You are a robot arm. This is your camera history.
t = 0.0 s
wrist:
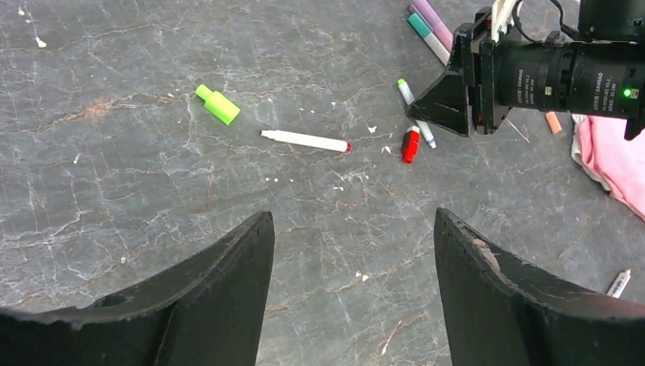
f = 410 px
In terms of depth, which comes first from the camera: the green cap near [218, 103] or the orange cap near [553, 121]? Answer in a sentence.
The green cap is closest.

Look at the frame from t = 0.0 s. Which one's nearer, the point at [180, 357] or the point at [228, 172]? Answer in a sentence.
The point at [180, 357] is closest.

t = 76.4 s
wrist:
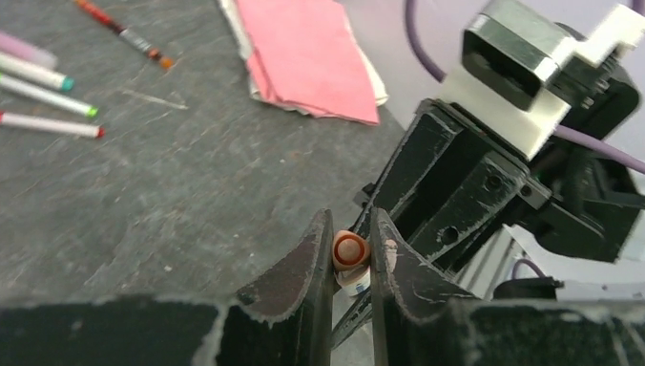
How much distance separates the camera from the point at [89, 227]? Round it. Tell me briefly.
0.35 m.

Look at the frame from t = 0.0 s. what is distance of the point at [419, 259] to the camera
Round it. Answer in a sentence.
I'd say 0.38 m.

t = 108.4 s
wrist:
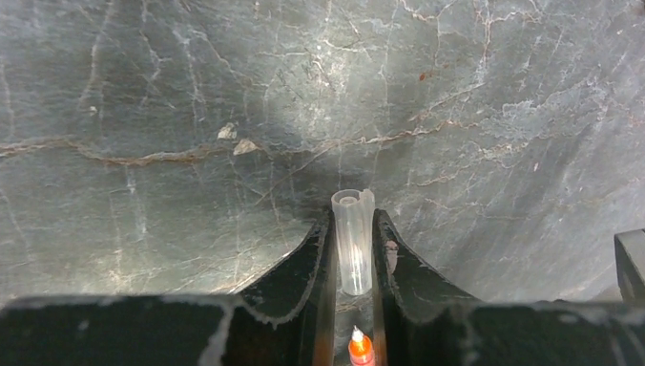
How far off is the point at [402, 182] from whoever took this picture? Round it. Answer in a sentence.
I'd say 0.16 m.

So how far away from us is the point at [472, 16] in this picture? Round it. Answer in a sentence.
I'd estimate 0.13 m.

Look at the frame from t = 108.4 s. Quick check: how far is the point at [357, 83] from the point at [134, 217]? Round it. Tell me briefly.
0.07 m or so.

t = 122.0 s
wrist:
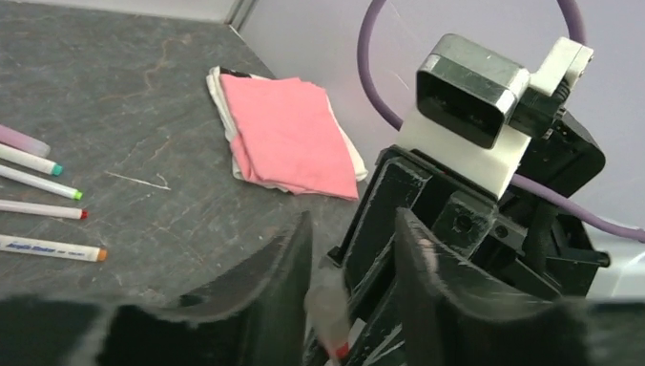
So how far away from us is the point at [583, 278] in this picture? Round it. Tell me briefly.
About 0.26 m from the camera.

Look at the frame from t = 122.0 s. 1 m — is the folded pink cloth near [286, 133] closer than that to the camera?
yes

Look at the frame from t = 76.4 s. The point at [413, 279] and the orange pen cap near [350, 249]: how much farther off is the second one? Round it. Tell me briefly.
About 0.04 m.

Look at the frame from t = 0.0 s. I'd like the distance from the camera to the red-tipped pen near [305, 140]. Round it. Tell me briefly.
0.36 m from the camera.

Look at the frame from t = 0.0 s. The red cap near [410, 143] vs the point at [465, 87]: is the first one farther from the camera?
yes

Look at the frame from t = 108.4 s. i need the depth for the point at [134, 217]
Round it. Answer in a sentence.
I'd say 0.12 m.

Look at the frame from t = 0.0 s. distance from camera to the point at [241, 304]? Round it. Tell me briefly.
Depth: 0.11 m.

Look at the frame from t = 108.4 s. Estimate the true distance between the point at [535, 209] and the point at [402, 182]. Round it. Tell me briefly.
Estimated: 0.12 m.

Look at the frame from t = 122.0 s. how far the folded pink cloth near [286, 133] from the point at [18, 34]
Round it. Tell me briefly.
Close to 0.35 m.

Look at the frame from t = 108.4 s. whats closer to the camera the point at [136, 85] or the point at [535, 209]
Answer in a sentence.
The point at [136, 85] is nearer.

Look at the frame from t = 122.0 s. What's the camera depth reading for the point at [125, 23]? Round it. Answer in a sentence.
I'd say 0.66 m.

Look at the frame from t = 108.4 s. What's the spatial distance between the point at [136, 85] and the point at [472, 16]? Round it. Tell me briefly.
Best guess: 0.11 m.

